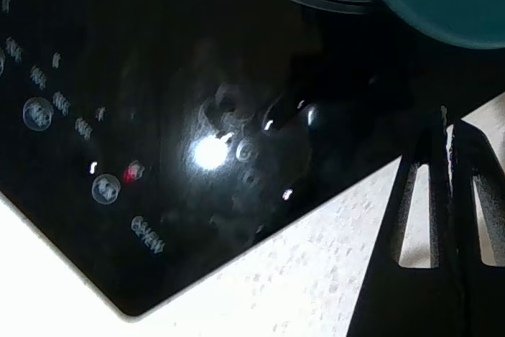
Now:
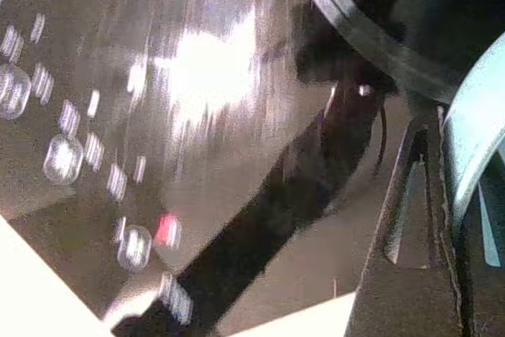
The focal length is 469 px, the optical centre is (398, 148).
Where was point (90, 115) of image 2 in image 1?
[55, 72]
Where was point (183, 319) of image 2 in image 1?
[160, 261]
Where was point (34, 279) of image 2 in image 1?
[24, 239]
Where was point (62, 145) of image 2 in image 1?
[35, 106]
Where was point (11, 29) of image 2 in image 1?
out of view
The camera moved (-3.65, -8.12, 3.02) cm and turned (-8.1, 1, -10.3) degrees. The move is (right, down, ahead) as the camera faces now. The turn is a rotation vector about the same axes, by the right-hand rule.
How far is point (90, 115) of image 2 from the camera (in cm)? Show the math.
Match in image 1: (55, 72)
Lens distortion: too large to triangulate
Depth by eye ≈ 17.6 cm
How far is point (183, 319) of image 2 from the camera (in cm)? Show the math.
Match in image 1: (160, 261)
Lens distortion: small
Without the rotation = (160, 261) rotated by (8.1, -1, 10.3) degrees = (143, 149)
Disparity in y = 149 − 319 = -170 px
Pixels from centre = 149 − 148 = 1 px
Depth = (focal length × move down − pixels from centre × move ahead) ÷ disparity = (469 × (-8.12) − 1 × 3.02) ÷ (-170) = (-3808.28 − 3.02) ÷ (-170) = -3811.3 ÷ (-170) = 22.4 cm
